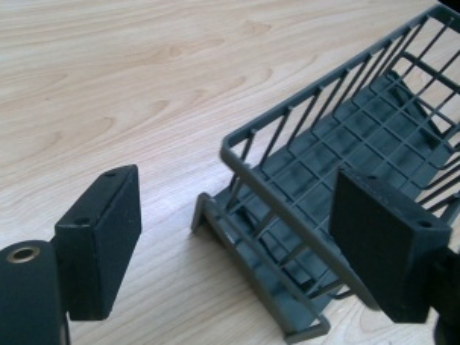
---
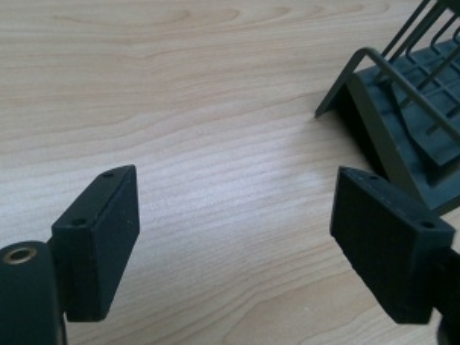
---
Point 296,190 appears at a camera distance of eight inches.
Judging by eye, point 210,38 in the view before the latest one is fourteen inches from the camera.
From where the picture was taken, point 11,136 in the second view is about seven inches away.
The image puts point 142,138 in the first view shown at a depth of ten inches.
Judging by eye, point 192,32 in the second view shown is ten inches from the camera.
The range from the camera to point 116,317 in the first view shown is seven inches.
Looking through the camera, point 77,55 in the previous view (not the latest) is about twelve inches away.
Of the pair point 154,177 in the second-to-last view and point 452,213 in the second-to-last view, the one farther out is point 154,177 in the second-to-last view.
